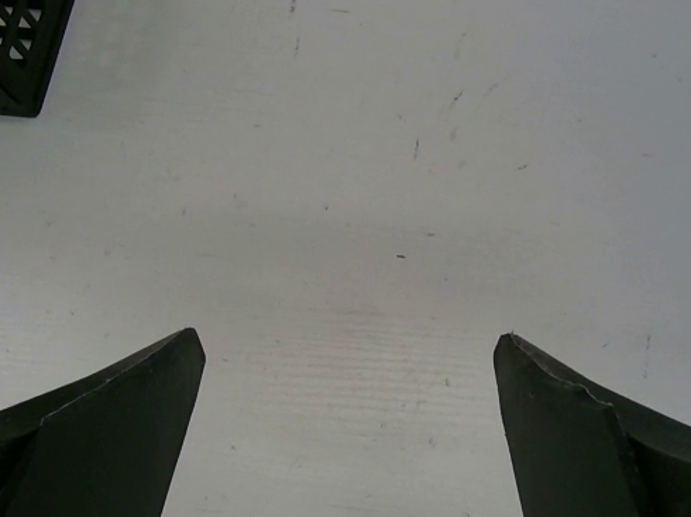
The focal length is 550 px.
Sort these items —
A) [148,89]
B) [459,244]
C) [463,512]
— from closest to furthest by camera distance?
[463,512]
[459,244]
[148,89]

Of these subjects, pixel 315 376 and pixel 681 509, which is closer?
pixel 681 509

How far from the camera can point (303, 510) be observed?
268 mm

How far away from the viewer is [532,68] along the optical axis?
0.349 meters

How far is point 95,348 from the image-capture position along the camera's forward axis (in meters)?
0.300

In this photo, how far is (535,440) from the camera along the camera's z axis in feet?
0.372

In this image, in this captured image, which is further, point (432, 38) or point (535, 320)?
point (432, 38)

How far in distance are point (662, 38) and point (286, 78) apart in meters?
0.243

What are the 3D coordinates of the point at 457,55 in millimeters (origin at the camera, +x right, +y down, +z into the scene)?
(72, -129, 354)

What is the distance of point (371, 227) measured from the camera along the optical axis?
0.317 meters

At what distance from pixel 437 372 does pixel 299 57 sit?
0.704 ft

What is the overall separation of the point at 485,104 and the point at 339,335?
16.9cm

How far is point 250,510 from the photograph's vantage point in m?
0.269

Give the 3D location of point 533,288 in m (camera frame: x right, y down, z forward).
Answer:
(0.104, 0.016, 0.301)

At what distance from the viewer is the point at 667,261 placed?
30.3 cm

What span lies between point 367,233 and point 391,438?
114 millimetres

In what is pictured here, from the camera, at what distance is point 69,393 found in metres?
0.101

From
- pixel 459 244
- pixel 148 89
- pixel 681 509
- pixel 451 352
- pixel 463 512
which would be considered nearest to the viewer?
pixel 681 509

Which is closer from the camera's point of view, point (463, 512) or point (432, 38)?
point (463, 512)

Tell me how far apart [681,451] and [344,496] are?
22.5 cm

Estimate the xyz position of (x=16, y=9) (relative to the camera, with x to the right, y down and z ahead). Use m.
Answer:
(-0.198, -0.150, 0.346)

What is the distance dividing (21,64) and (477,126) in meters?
0.276

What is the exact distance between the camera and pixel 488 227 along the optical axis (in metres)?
0.314
